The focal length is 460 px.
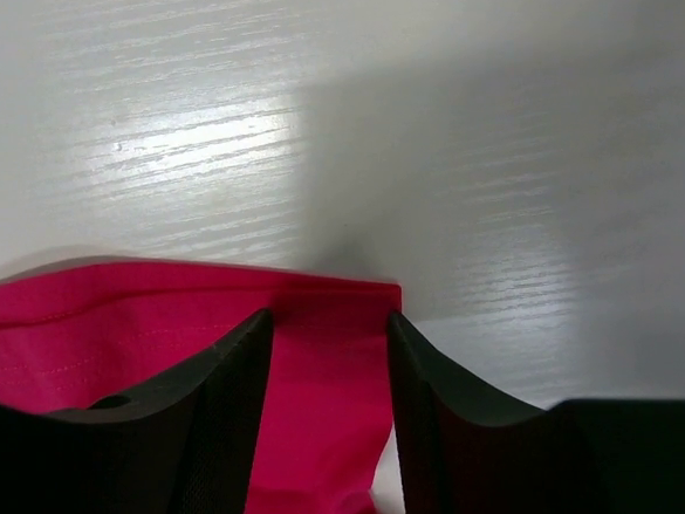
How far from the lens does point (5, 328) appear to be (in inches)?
6.33

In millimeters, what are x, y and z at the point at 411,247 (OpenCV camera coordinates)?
(21, -3, 137)

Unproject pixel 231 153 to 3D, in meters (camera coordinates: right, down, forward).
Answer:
(-0.032, -0.029, 0.131)

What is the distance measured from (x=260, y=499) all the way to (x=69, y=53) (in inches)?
6.65

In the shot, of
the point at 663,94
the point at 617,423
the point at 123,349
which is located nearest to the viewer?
the point at 617,423

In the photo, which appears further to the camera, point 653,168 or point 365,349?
point 365,349

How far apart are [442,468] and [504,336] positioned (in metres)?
0.091

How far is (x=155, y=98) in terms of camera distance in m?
0.126

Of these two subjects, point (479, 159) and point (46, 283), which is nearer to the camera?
point (479, 159)

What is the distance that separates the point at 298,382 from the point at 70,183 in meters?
0.097

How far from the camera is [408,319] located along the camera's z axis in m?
0.147

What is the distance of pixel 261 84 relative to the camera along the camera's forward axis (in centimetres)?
12.2

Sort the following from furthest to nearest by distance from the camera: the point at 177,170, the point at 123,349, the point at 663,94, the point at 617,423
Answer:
the point at 123,349
the point at 177,170
the point at 663,94
the point at 617,423

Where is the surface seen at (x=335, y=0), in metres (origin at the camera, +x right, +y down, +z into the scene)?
(-0.002, -0.062, 0.112)

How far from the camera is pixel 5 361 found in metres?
0.165

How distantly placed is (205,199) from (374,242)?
2.04 inches

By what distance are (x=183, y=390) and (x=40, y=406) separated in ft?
0.419

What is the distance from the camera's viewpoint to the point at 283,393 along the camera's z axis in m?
0.164

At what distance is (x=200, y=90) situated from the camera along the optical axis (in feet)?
0.407

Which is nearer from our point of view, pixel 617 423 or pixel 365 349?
pixel 617 423

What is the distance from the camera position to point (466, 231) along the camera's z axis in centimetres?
13.3

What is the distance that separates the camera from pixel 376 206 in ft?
0.435
